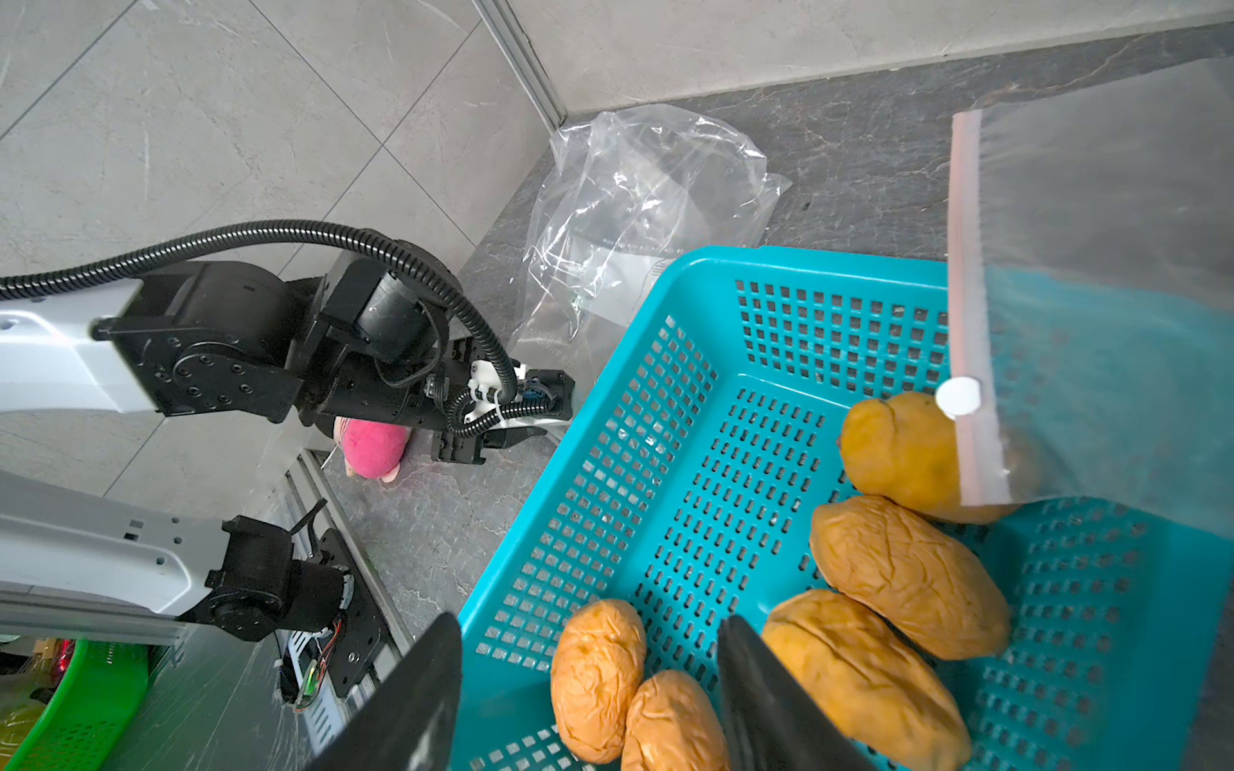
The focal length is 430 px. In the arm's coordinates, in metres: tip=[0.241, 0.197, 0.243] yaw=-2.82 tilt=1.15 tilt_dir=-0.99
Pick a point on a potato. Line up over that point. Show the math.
Potato: pixel (867, 681)
Going straight down, the gripper lands at: (780, 687)
Error right in the image ≈ 0.048 m
Error up in the image ≈ -0.001 m
Image right, in the arm's axes = (cos(yaw), sin(yaw)) = (cos(-2.82), sin(-2.82)) = (-0.949, -0.316)
Image up, in the arm's axes = (-sin(yaw), cos(yaw)) = (0.316, -0.949)
Move = error right · image right + error up · image up = 0.048 · (-0.949, -0.316) + (-0.001) · (0.316, -0.949) = (-0.046, -0.014) m
New position = tip + move = (0.241, 0.197) + (-0.046, -0.014) = (0.195, 0.183) m
Length of the move = √((-0.046)² + (-0.014)²) = 0.048 m
Lined up already (within 0.02 m)? 0.048 ≥ 0.02, so no
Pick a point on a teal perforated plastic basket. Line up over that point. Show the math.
Teal perforated plastic basket: pixel (691, 472)
Going straight down, the gripper lands at: (780, 687)
Error right in the image ≈ -0.037 m
Error up in the image ≈ 0.135 m
Image right, in the arm's axes = (cos(yaw), sin(yaw)) = (cos(-2.82), sin(-2.82)) = (-0.949, -0.316)
Image up, in the arm's axes = (-sin(yaw), cos(yaw)) = (0.316, -0.949)
Move = error right · image right + error up · image up = -0.037 · (-0.949, -0.316) + 0.135 · (0.316, -0.949) = (0.078, -0.116) m
New position = tip + move = (0.241, 0.197) + (0.078, -0.116) = (0.319, 0.081) m
Length of the move = √(0.078² + (-0.116)²) = 0.140 m
Lined up already (within 0.02 m)? 0.140 ≥ 0.02, so no
